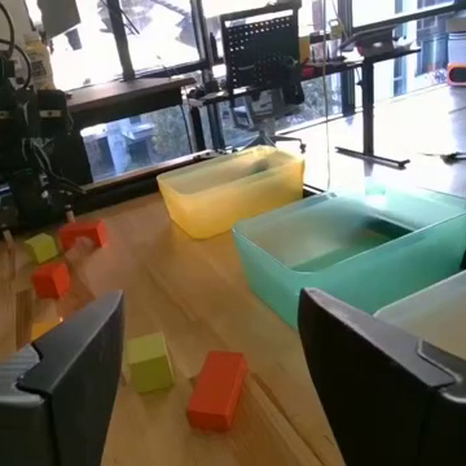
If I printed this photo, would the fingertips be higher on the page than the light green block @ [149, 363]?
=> yes
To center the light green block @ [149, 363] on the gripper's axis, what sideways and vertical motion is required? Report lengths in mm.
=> left: 32 mm and down: 146 mm
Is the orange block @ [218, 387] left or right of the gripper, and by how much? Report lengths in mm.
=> right: 18 mm
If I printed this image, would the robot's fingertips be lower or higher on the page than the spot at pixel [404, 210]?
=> lower
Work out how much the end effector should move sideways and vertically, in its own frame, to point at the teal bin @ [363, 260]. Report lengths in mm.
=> right: 132 mm and down: 76 mm
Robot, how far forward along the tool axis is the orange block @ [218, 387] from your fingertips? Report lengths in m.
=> about 0.145 m
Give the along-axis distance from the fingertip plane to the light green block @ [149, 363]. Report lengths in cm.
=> about 16.7 cm
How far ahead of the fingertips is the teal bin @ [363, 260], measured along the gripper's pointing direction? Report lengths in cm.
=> about 19.9 cm
